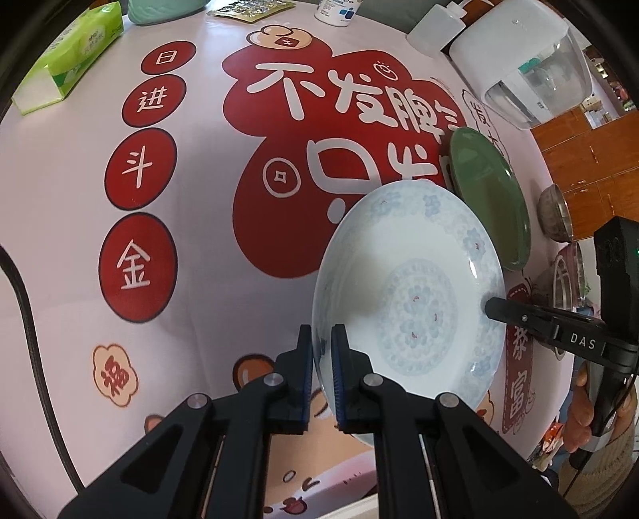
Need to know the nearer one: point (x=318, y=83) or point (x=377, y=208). point (x=377, y=208)
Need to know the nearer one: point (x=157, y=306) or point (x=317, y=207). point (x=157, y=306)
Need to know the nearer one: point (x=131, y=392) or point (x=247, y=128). point (x=131, y=392)
